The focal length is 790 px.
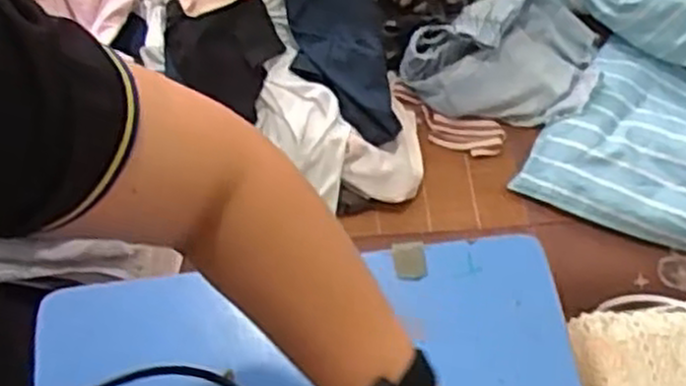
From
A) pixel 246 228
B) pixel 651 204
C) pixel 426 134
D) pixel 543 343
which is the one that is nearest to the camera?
pixel 246 228

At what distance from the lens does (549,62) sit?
1.122m

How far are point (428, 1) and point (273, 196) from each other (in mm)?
751

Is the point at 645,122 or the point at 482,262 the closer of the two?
the point at 482,262

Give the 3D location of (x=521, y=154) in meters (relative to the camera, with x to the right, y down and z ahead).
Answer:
(0.246, -0.054, 1.077)

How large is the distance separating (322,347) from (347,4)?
76.0 centimetres

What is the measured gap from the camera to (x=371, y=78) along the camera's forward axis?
3.378 feet

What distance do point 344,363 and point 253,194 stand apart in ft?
0.319

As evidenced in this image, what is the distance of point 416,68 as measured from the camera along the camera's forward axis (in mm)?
1037

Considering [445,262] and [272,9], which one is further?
[272,9]

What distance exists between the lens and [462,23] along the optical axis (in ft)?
3.425

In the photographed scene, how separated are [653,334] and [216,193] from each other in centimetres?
42.2

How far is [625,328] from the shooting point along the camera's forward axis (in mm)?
630

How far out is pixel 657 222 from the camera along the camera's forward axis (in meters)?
0.988

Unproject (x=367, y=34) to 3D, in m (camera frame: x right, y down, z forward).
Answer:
(0.033, -0.214, 1.059)

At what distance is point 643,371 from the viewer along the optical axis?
60.8cm

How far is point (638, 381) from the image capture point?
23.80 inches

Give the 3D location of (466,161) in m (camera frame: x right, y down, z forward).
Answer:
(0.169, -0.042, 1.070)

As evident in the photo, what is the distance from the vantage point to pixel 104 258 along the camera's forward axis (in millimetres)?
780

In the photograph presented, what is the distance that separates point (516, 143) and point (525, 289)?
49.9 centimetres

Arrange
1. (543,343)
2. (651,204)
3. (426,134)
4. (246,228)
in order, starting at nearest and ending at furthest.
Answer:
(246,228)
(543,343)
(651,204)
(426,134)

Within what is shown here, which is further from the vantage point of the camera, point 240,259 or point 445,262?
point 445,262

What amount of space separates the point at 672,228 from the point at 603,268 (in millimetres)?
103
